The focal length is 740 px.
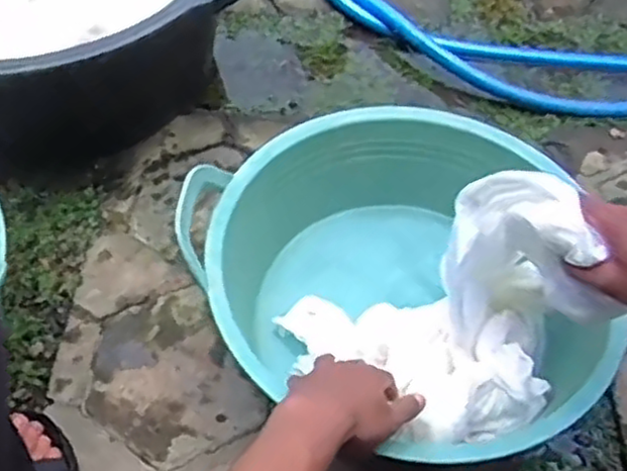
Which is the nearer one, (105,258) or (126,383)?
(126,383)

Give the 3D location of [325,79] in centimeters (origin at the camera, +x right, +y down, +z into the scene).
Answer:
(1.8, -22.9, 108.9)

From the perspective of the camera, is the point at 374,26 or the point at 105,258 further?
the point at 374,26

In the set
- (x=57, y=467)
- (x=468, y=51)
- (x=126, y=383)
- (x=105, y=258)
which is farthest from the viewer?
(x=468, y=51)

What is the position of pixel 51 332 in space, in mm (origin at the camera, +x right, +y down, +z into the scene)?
(-292, 108, 829)

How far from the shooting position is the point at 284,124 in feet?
3.32

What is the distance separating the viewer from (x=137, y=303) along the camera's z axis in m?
0.86

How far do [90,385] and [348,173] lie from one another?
38.1 centimetres

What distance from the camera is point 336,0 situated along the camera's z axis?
1134 mm

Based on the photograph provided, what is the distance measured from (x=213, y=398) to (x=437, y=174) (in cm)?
36.3

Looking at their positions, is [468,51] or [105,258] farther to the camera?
[468,51]

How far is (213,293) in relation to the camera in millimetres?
688

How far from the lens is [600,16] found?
1.10 m

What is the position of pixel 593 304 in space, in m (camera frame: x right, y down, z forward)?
(0.222, 0.055, 0.593)

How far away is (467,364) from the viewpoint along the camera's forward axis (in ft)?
2.35

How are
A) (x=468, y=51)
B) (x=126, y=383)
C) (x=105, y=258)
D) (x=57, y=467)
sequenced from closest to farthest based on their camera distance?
(x=57, y=467) < (x=126, y=383) < (x=105, y=258) < (x=468, y=51)

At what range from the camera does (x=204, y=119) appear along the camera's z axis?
1022 millimetres

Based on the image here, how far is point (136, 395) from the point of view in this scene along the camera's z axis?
78.1cm

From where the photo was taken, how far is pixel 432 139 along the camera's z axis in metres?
0.83

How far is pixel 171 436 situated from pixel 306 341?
0.17m

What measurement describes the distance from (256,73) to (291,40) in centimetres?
7.7

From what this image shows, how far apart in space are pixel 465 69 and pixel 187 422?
0.62 meters

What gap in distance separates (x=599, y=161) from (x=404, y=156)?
298 millimetres
